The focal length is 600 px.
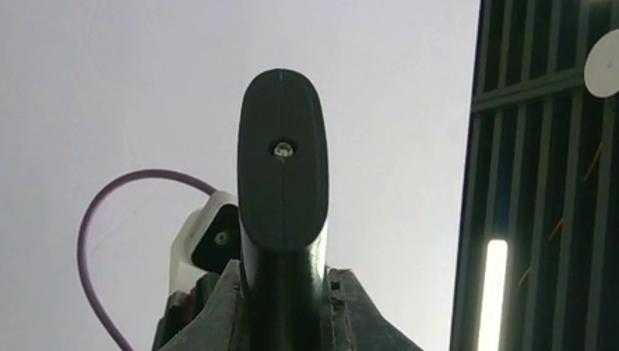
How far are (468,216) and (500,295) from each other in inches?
16.47

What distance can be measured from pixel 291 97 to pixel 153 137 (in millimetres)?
795

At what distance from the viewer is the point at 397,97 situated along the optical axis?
1039mm

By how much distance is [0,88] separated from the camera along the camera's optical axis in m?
0.787

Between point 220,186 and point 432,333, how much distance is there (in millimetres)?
455

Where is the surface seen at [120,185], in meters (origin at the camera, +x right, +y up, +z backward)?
(-0.264, -0.014, -0.841)

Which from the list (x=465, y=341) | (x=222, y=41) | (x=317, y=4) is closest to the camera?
(x=222, y=41)

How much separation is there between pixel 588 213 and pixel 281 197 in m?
2.318

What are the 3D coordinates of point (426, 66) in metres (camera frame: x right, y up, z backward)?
(0.205, 0.190, -1.069)

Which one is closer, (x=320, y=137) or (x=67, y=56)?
(x=320, y=137)

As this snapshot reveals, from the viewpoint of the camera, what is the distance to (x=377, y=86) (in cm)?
102.5

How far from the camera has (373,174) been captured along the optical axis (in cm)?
101.1

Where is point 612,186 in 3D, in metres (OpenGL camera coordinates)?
(1.020, -0.039, -2.027)

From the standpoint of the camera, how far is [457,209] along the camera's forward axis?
107.8 cm

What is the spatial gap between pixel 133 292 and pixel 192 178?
181mm

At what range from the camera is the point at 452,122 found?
1.085 meters

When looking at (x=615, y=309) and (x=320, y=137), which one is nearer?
(x=320, y=137)

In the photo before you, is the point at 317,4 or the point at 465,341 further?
the point at 465,341

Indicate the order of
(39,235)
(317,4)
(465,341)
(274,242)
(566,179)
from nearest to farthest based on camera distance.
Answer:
(274,242) < (39,235) < (317,4) < (566,179) < (465,341)

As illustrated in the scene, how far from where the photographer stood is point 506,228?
248.1 centimetres

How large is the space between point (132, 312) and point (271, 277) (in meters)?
0.797

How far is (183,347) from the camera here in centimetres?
8.9

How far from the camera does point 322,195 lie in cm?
9.6
